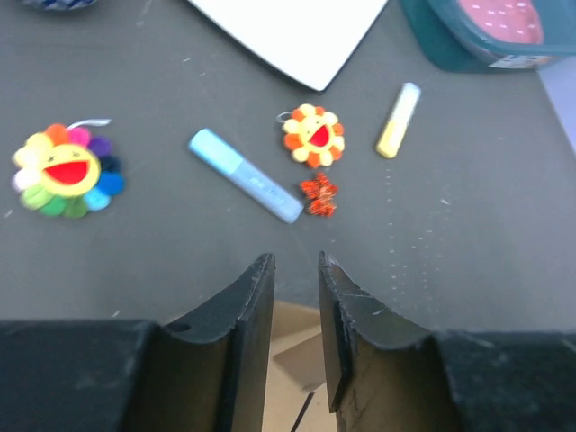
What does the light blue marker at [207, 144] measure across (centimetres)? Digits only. 2.2
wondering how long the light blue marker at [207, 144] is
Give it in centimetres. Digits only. 11.7
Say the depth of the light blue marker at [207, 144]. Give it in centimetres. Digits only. 31.1
